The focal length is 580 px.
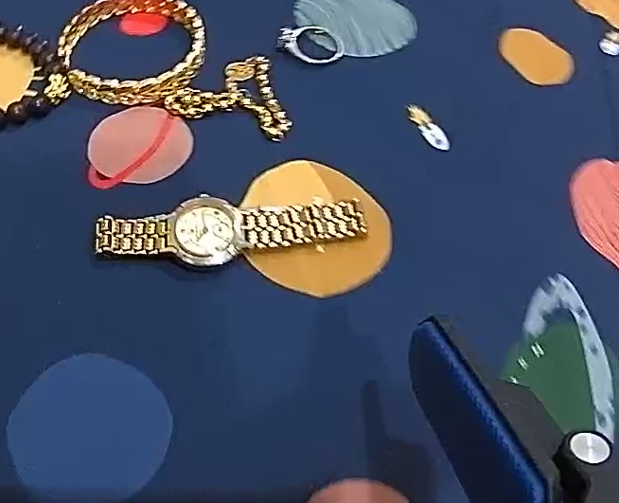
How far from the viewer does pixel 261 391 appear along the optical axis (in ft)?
0.486

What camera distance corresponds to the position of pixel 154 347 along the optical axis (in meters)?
0.151

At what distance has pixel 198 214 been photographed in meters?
0.169

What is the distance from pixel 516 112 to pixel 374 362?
0.381 feet

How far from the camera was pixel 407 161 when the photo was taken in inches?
7.61

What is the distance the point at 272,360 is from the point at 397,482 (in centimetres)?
4.6

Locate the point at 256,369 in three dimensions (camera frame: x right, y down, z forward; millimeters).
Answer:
(-13, 31, 151)

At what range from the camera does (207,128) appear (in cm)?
19.2

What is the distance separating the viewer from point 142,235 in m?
0.166

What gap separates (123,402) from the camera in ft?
0.465

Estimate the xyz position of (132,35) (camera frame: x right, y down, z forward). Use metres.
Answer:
(-0.069, -0.086, 0.215)

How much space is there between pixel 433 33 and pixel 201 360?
6.46 inches

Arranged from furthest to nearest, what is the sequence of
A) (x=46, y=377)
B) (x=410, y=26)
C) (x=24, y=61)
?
(x=410, y=26)
(x=24, y=61)
(x=46, y=377)

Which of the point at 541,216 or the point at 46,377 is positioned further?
the point at 541,216

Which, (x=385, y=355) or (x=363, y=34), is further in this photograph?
(x=363, y=34)

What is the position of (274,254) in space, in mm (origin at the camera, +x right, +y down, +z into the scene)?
(-10, 1, 170)

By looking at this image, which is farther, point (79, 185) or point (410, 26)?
point (410, 26)

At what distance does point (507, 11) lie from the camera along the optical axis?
0.814ft

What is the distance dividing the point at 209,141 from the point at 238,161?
1.3cm

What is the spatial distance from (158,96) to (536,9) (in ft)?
0.608

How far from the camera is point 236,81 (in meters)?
0.205

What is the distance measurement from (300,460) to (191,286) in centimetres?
5.7

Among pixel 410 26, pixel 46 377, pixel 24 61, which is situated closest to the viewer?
pixel 46 377
